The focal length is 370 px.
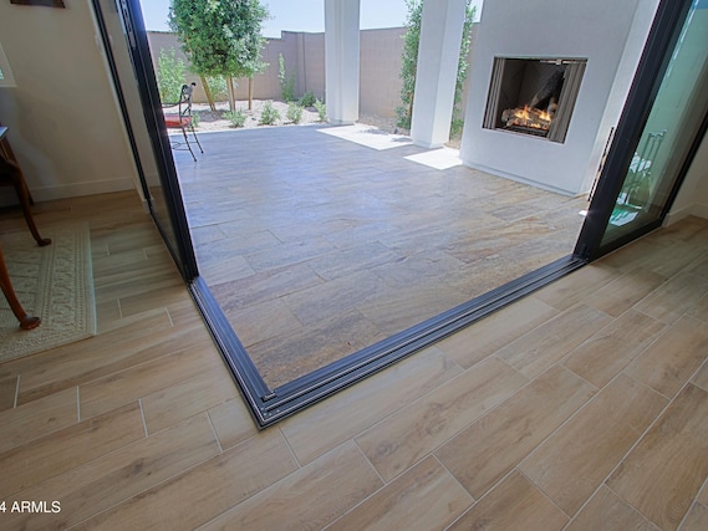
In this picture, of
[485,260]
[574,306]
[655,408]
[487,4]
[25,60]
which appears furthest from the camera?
[487,4]

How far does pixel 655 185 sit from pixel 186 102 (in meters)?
4.91

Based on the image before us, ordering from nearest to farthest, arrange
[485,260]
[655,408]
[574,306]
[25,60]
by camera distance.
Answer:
[655,408]
[574,306]
[485,260]
[25,60]

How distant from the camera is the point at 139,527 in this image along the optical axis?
3.47 feet

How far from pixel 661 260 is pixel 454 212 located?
151 centimetres

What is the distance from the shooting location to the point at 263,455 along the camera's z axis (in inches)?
48.9

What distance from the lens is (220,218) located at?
303cm

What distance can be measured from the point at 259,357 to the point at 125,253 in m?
1.43

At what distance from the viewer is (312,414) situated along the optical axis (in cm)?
138

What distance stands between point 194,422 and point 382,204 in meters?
2.44

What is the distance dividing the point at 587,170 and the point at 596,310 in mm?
2176

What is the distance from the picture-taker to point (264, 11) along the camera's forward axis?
6841 millimetres

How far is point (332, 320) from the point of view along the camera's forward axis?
1.88m

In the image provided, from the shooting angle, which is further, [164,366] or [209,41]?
[209,41]

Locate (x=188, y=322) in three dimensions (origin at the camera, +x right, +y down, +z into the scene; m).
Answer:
(-0.80, 0.28, 1.85)

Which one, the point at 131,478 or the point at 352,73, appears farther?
the point at 352,73

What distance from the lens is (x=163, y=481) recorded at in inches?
46.0

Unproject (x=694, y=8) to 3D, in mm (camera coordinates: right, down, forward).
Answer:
(1832, -1382, 1927)

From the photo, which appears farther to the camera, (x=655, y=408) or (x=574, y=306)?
(x=574, y=306)

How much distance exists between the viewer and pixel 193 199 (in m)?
3.41

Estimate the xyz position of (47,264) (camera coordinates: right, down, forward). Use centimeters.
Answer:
(-184, -1, 234)

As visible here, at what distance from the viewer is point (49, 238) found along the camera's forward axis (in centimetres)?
264

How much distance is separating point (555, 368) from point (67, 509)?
177cm
